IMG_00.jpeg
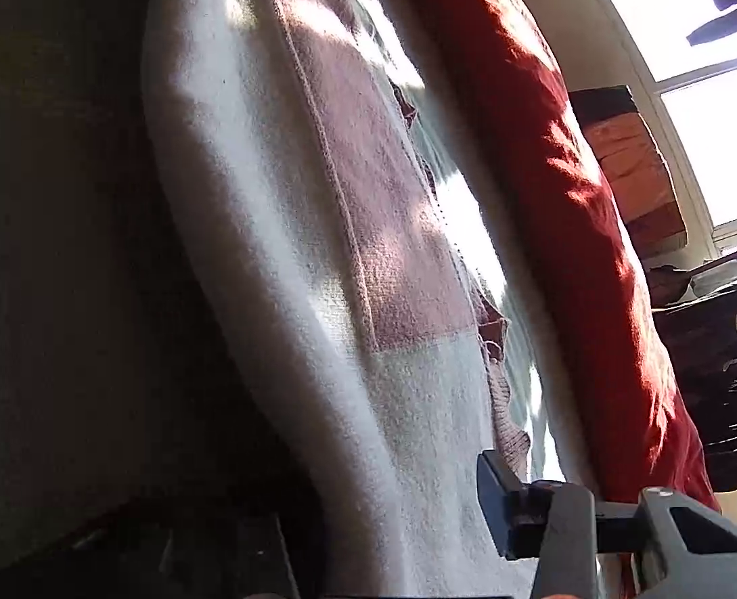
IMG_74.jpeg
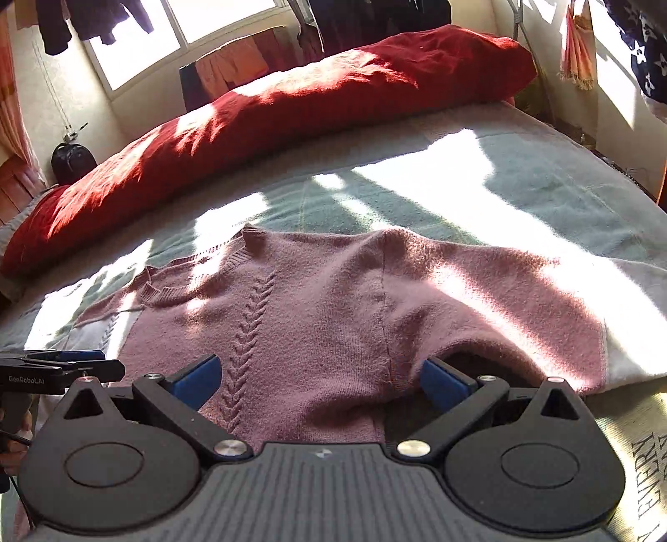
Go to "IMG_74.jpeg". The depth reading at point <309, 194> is 41 cm.
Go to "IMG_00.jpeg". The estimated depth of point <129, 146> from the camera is 14 cm.
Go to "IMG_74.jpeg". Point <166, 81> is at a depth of 178 cm.
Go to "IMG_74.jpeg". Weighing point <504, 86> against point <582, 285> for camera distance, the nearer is point <582, 285>.
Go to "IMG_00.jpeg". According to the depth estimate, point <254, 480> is 14 cm from the camera.
